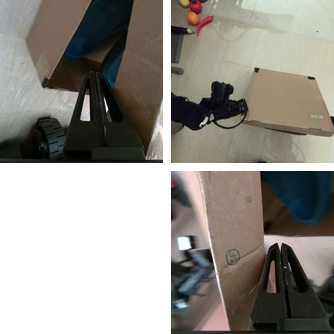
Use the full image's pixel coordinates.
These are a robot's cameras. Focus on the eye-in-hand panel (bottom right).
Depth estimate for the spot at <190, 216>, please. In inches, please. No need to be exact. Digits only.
45

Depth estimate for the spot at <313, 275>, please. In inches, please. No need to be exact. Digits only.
32

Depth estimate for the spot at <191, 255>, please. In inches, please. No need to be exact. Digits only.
16

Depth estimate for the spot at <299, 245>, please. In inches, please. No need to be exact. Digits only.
23

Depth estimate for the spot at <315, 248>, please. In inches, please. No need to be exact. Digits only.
20

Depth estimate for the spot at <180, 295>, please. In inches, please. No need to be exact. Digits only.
17

